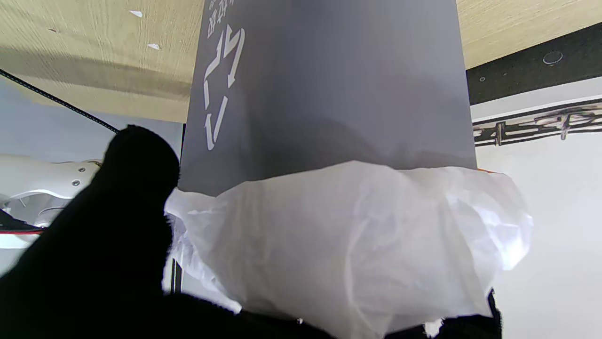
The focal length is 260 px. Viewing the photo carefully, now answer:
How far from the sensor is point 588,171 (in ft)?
1.122

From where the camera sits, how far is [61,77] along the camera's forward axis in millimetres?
491

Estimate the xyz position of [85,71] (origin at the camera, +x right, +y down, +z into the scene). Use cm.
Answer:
(-40.4, -18.2, 46.3)

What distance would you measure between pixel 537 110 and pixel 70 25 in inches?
26.43

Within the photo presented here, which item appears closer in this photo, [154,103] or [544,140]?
[544,140]

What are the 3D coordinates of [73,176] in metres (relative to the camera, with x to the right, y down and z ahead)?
(-0.275, 0.006, 0.299)

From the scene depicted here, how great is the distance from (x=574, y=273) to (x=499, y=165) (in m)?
0.177

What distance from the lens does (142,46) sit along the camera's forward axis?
37.6 cm

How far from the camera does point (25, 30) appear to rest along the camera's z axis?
0.342 meters

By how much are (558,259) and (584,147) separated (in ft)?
0.524

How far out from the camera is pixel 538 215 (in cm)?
37.8

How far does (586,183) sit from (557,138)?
0.240 feet

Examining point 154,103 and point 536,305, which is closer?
point 536,305

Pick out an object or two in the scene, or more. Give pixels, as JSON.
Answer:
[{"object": "bag", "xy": [348, 239]}, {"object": "grey bin wall", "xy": [329, 85]}]

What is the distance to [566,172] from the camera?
1.179 ft

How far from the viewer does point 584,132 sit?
13.78 inches

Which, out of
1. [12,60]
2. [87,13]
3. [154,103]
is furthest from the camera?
[154,103]

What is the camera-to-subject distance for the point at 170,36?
0.346 meters
